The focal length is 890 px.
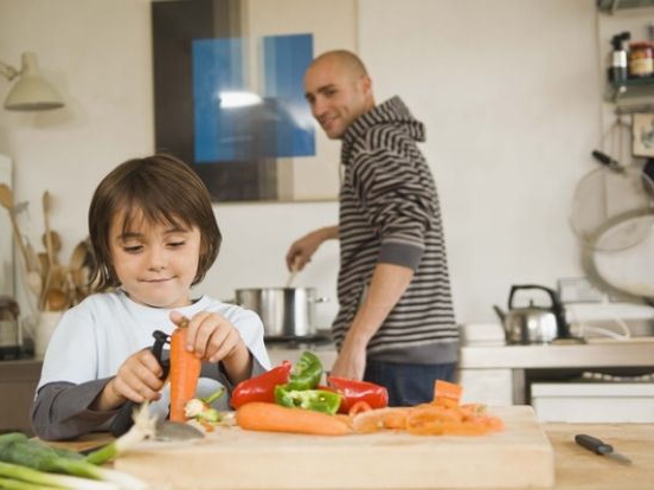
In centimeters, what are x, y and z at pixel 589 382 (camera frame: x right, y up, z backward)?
(66, -35, -224)

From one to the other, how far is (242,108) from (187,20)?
0.34 m

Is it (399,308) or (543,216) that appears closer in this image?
(399,308)

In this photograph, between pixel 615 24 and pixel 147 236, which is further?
pixel 615 24

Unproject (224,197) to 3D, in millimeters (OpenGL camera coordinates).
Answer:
(-326, 152, -2829)

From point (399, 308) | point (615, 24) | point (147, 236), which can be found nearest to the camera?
point (147, 236)

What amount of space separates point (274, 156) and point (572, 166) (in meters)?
0.92

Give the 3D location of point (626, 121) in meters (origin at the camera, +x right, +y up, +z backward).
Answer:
(0.90, 0.37, -2.68)

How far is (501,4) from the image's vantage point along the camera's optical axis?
8.98ft

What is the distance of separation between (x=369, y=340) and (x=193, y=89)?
1.27 metres

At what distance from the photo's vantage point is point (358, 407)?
40.7 inches

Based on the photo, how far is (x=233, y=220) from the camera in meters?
2.83

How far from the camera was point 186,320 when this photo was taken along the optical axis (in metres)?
1.07

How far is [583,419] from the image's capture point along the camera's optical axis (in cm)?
223

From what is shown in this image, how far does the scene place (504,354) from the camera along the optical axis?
226 centimetres

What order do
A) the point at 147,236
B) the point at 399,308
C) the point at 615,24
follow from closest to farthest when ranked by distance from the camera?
the point at 147,236, the point at 399,308, the point at 615,24

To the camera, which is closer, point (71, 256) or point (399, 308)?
point (399, 308)

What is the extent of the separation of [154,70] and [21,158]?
54cm

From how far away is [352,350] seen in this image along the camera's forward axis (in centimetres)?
190

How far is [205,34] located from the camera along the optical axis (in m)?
2.86

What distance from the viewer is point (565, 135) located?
270 cm

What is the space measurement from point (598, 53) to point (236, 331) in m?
1.95

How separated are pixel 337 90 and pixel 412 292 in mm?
526
